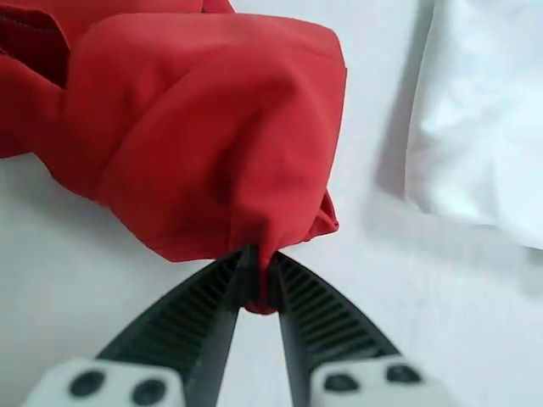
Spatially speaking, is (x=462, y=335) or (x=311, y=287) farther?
(x=462, y=335)

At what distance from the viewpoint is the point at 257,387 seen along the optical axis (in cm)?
18.9

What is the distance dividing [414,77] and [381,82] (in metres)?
0.020

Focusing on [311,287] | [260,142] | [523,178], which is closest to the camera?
[311,287]

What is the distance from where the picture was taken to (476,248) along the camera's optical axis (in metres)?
0.209

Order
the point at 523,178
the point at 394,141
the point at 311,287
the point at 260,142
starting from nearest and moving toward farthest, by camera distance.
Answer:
the point at 311,287 → the point at 260,142 → the point at 523,178 → the point at 394,141

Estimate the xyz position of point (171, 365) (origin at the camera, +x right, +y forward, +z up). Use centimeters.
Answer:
(-2.3, 8.0, -3.4)

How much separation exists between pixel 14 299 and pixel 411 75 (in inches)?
9.25

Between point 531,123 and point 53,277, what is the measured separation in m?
0.250

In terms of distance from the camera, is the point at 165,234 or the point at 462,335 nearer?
the point at 165,234

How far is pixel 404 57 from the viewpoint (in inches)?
8.58

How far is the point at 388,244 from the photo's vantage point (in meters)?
0.204

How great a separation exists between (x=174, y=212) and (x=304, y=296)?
0.064m

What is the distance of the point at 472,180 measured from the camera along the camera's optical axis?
0.571ft

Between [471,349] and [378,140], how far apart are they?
0.398 ft

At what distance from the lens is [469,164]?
0.176 m

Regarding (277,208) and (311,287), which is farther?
(277,208)

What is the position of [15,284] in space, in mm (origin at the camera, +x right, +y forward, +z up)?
(-126, 183, -39)

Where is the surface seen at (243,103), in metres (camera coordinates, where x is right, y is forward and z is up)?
(-0.013, 0.132, 0.035)

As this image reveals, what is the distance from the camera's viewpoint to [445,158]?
180 millimetres

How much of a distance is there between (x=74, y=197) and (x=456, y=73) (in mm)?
210

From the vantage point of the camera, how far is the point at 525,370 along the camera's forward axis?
0.668 ft

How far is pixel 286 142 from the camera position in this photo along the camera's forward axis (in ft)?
0.438
